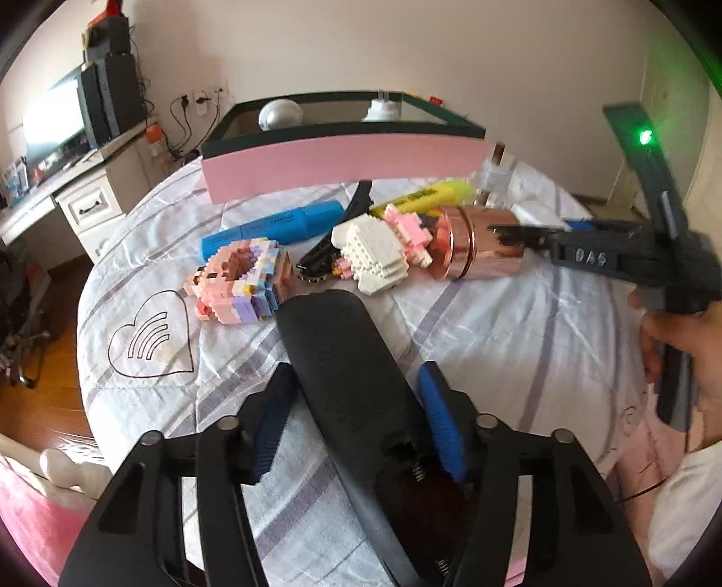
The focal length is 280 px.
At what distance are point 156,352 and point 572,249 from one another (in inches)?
9.44

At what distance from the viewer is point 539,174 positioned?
302mm

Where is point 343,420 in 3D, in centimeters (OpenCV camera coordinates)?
(-0.4, 4.3, 9.0)

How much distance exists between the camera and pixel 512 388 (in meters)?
0.113

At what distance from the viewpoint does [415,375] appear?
0.120 metres

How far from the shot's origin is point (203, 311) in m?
0.131

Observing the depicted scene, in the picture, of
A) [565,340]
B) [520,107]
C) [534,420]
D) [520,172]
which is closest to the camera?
[534,420]

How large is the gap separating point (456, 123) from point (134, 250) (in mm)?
364

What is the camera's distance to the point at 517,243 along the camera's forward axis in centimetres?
14.2

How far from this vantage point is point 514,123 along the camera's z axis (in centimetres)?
130.5

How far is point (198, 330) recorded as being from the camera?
13.2cm

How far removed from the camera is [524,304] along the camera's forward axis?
14.8 cm

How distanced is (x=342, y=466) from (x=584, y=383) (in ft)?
0.444

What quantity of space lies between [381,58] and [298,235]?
4.409 feet

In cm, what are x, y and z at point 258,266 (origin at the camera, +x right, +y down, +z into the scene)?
(-5.0, -1.6, 13.8)

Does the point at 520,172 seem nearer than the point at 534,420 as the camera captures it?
No

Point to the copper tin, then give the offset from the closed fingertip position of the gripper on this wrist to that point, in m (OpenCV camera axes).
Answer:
(479, 249), offset (0.068, -0.061, 0.009)

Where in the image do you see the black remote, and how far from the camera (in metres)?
[348, 375], 0.104 metres

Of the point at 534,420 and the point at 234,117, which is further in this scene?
the point at 234,117
